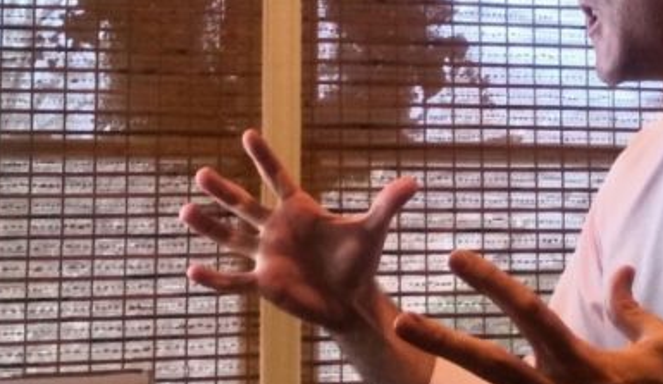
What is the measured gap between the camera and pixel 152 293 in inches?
89.8

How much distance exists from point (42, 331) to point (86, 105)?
1.34 feet

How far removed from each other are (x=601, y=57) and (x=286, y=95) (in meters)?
0.89

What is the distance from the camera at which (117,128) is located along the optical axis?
7.43 feet

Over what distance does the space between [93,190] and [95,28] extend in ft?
0.96

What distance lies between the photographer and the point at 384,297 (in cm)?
138

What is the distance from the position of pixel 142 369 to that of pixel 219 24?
0.64 meters

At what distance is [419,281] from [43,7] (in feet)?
2.83

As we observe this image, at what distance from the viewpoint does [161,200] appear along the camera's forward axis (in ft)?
7.47

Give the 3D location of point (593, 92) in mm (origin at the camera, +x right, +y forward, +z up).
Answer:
(528, 2477, 201)

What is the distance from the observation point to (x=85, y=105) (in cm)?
225

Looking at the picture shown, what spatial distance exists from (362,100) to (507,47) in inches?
12.4

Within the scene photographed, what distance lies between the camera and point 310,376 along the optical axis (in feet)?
7.65

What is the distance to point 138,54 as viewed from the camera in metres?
2.27

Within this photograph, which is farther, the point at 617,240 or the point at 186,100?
the point at 186,100

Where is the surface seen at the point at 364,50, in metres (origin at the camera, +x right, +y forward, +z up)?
(0.06, 2.36, 0.27)

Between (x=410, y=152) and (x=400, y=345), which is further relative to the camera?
(x=410, y=152)

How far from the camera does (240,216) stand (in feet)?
4.49

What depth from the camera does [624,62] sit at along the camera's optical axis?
147 cm

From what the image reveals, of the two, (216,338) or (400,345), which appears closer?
(400,345)

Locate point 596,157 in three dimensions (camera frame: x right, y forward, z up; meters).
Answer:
(0.53, 2.48, 0.07)
